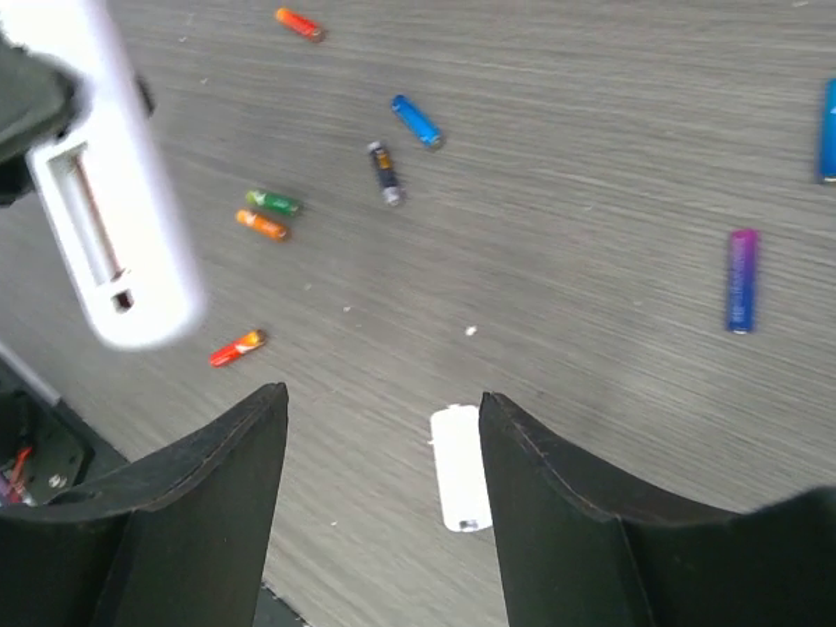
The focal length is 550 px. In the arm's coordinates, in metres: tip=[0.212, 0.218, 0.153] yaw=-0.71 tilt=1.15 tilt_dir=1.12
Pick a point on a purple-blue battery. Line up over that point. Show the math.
Purple-blue battery: pixel (744, 240)
Spot straight below the gripper: (526, 421)
Offset right in the picture ≈ 0.098 m
Offset up in the picture ≈ 0.071 m
Picture right, in the arm's axes = (cos(yaw), sin(yaw)) = (cos(-0.71), sin(-0.71)) = (0.758, -0.652)
Picture up, in the arm's axes = (-sin(yaw), cos(yaw)) = (0.652, 0.758)
Move = offset right × picture right + offset up × picture up = 0.098 × (0.758, -0.652) + 0.071 × (0.652, 0.758) = (0.121, -0.010) m
Target = tip + move = (0.212, 0.218) + (0.121, -0.010) = (0.333, 0.208) m
Distance to move = √(0.121² + (-0.010)²) = 0.121 m
Lined up to begin with (within 0.02 m)? 0.121 ≥ 0.02, so no
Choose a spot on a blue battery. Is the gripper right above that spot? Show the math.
Blue battery: pixel (406, 111)
Spot straight below the gripper: (526, 421)
Offset right in the picture ≈ -0.056 m
Offset up in the picture ≈ 0.176 m
Picture right, in the arm's axes = (cos(yaw), sin(yaw)) = (cos(-0.71), sin(-0.71)) = (0.758, -0.652)
Picture up, in the arm's axes = (-sin(yaw), cos(yaw)) = (0.652, 0.758)
Move = offset right × picture right + offset up × picture up = -0.056 × (0.758, -0.652) + 0.176 × (0.652, 0.758) = (0.072, 0.170) m
Target = tip + move = (0.212, 0.218) + (0.072, 0.170) = (0.284, 0.388) m
Distance to move = √(0.072² + 0.170²) = 0.185 m
Lined up (within 0.02 m)? 0.185 ≥ 0.02, so no
